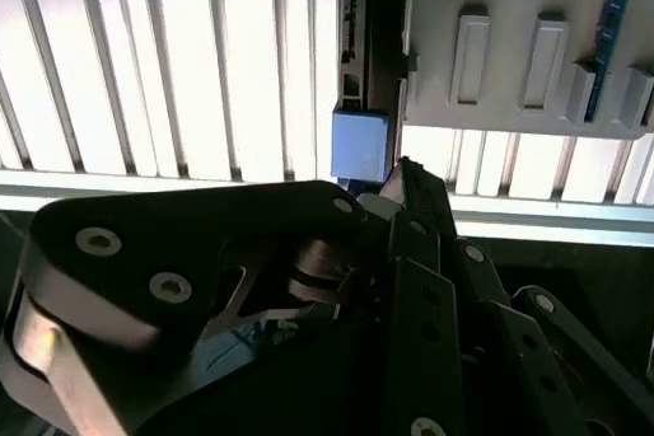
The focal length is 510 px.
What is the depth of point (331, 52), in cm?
32.3
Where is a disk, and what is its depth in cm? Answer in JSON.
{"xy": [360, 145], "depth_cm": 18.8}
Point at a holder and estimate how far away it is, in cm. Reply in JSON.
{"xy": [519, 4], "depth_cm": 29.4}
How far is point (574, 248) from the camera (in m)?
1.375
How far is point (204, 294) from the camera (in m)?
0.075
